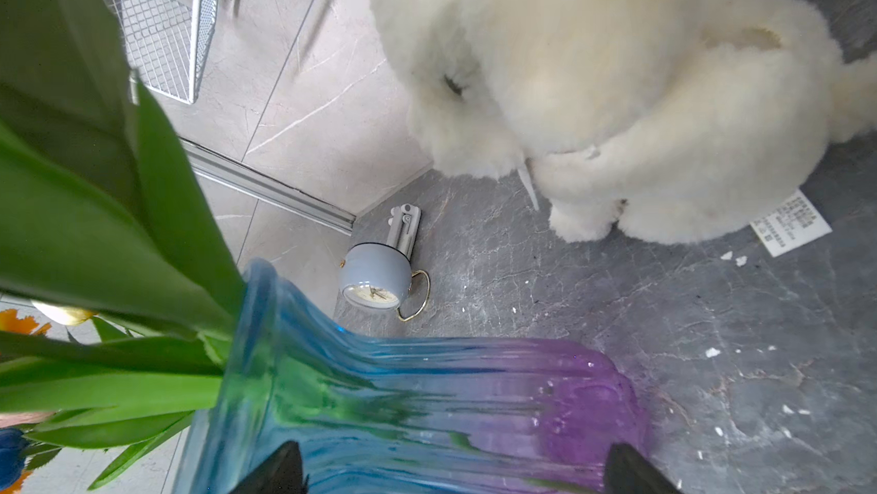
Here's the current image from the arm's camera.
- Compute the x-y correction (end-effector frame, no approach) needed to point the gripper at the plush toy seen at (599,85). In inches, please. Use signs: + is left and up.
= (-1.5, 3.4)
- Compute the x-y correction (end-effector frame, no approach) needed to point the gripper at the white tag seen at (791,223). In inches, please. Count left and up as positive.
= (-6.9, 0.9)
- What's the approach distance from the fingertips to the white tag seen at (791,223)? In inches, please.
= 4.4
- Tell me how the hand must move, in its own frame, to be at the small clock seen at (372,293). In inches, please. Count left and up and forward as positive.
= (4.3, -5.3, 11.7)
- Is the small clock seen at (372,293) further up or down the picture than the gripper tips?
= up
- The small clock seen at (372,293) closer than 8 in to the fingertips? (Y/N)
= N
